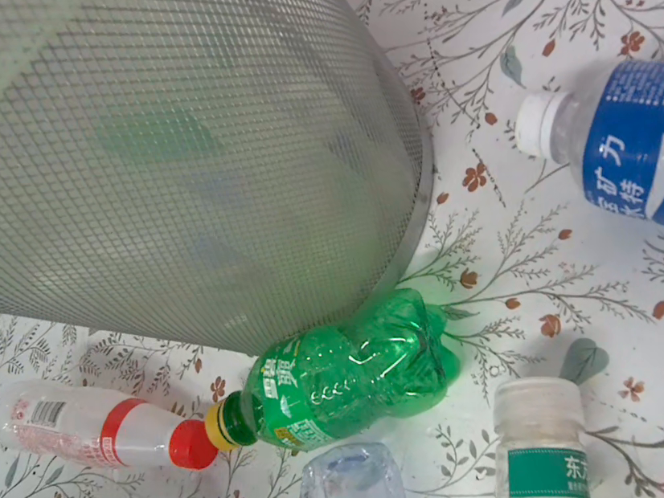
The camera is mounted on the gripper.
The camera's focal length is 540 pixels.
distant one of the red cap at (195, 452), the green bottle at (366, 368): red cap
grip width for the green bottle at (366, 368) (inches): 2
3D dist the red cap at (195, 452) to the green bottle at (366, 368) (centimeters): 17
